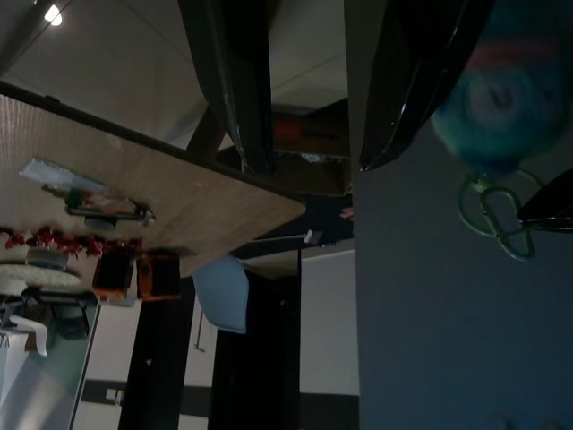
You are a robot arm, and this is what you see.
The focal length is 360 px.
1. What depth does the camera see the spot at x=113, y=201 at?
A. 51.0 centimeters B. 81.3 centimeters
A.
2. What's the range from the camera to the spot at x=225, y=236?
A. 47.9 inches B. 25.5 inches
B.
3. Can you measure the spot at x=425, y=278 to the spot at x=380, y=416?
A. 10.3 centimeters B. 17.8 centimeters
B.
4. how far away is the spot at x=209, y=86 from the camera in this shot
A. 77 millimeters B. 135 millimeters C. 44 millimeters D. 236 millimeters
A.
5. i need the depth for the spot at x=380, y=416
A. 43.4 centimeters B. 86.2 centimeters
A.
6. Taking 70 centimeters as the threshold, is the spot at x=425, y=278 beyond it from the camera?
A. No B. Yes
A.
